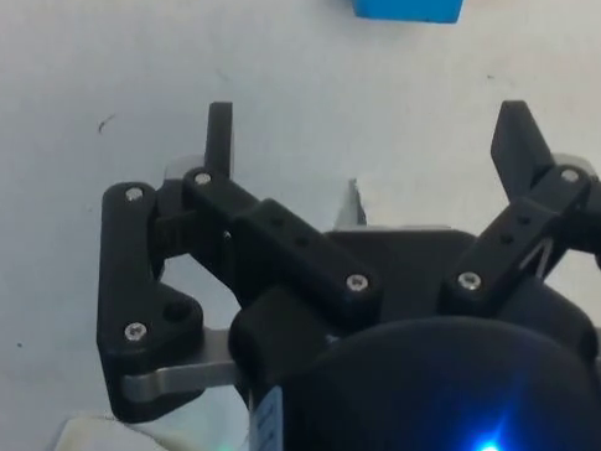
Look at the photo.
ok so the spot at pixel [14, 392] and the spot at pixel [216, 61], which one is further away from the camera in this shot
the spot at pixel [14, 392]
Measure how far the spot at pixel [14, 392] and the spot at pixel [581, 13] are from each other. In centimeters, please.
48.3cm
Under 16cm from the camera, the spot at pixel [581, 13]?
no
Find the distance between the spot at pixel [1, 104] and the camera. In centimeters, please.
43.6cm
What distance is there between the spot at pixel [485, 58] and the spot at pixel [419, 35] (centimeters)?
4.0cm
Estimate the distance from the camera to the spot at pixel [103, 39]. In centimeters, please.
41.1cm
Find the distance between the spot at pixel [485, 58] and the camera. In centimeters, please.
42.4cm
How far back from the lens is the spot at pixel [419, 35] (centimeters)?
41.4cm
